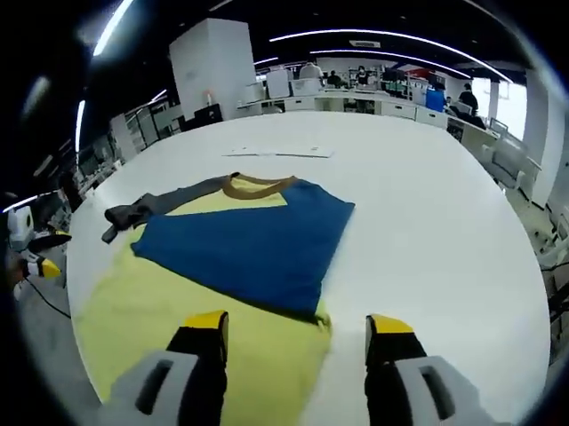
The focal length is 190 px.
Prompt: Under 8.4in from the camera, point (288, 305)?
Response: Yes.

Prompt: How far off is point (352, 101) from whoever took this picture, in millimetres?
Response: 3669mm.

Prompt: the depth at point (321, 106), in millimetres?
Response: 1987mm.

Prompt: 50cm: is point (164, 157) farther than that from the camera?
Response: Yes.

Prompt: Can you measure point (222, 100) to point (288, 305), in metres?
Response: 2.812m.

